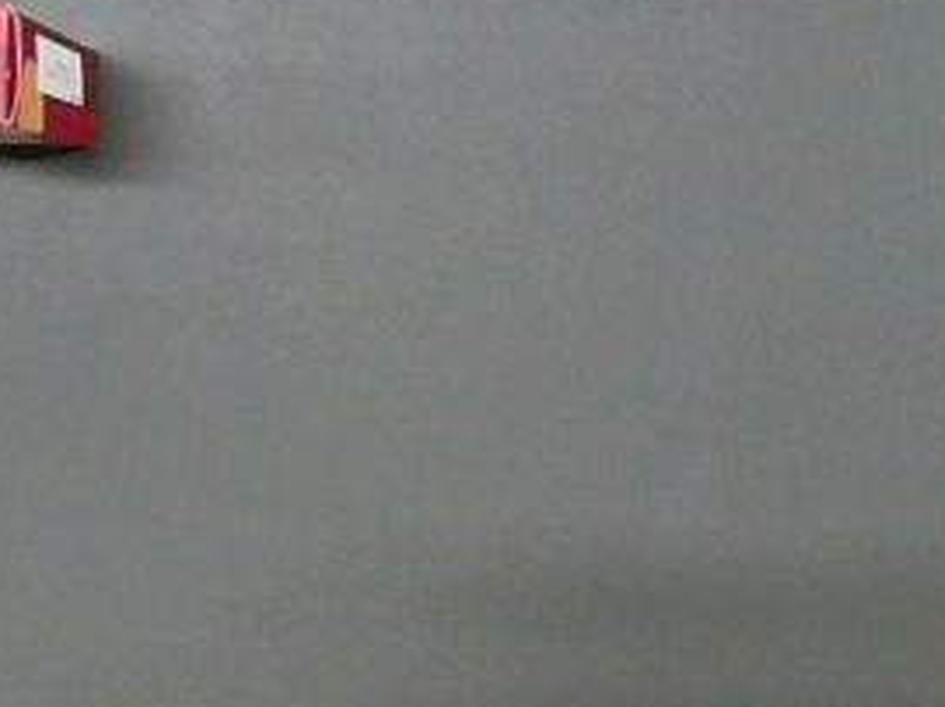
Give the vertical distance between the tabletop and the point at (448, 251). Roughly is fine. 0in.
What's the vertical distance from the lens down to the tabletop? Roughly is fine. 22in.
